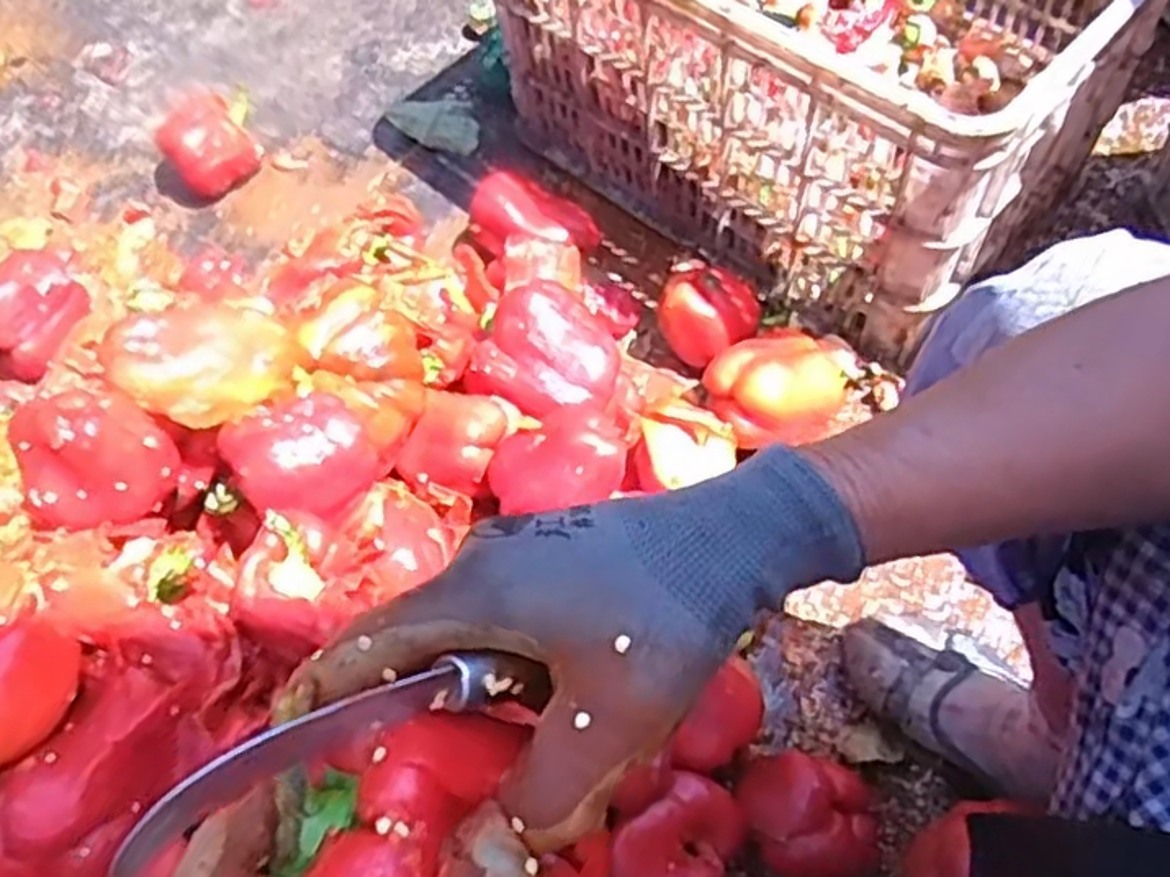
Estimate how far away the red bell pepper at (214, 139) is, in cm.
101.4
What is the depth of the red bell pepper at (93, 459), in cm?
55.7
